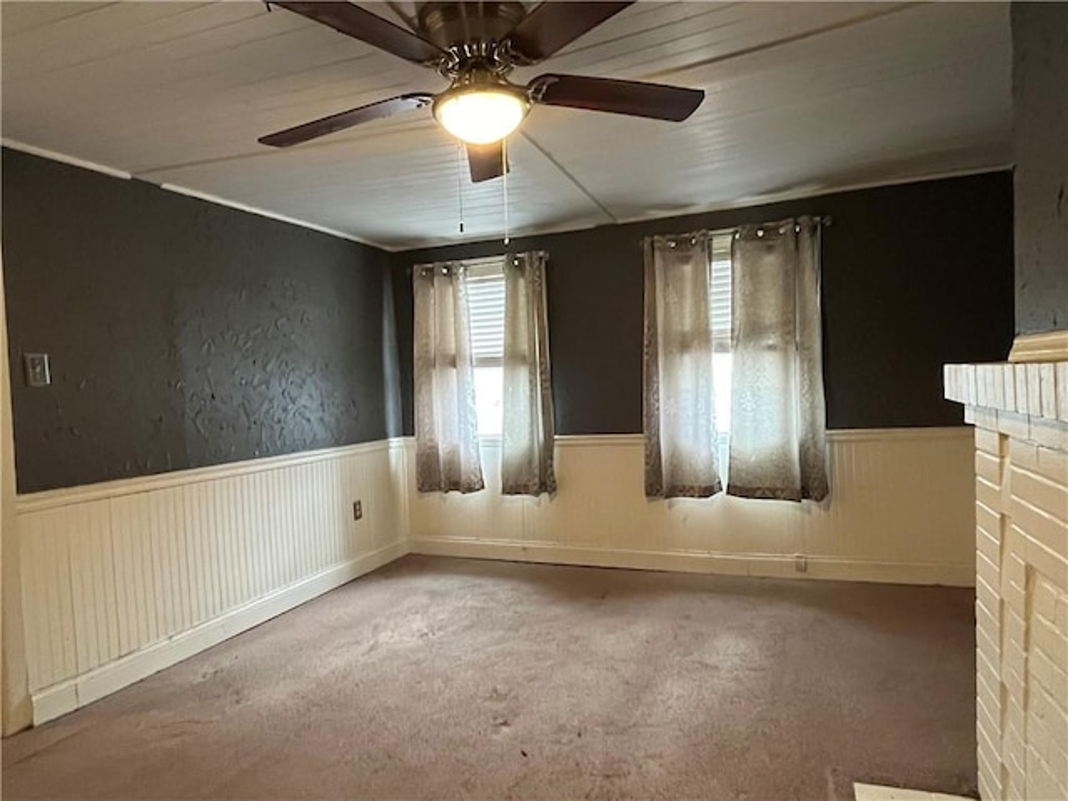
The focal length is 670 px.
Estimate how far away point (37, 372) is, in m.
2.61
